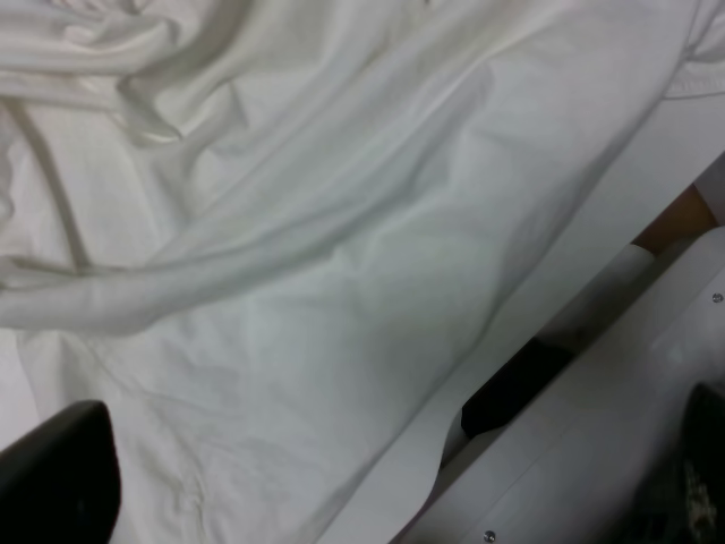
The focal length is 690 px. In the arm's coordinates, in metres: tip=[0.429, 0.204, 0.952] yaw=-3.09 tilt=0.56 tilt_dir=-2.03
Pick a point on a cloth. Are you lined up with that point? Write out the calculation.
Cloth: at (283, 262)
Going straight down, the gripper lands at: (245, 377)
Error right in the image ≈ 0.016 m
Error up in the image ≈ 0.054 m
Image right, in the arm's axes = (cos(yaw), sin(yaw)) = (cos(-3.09), sin(-3.09)) = (-0.999, -0.052)
Image up, in the arm's axes = (-sin(yaw), cos(yaw)) = (0.052, -0.999)
Move = error right * image right + error up * image up = 0.016 * (-0.999, -0.052) + 0.054 * (0.052, -0.999) = (-0.013, -0.055) m
Target = tip + move = (0.429, 0.204) + (-0.013, -0.055) = (0.416, 0.149) m
Distance to move = sqrt((-0.013)^2 + (-0.055)^2) = 0.057 m
Lined up (within 0.02 m)? 0.057 >= 0.02, so no
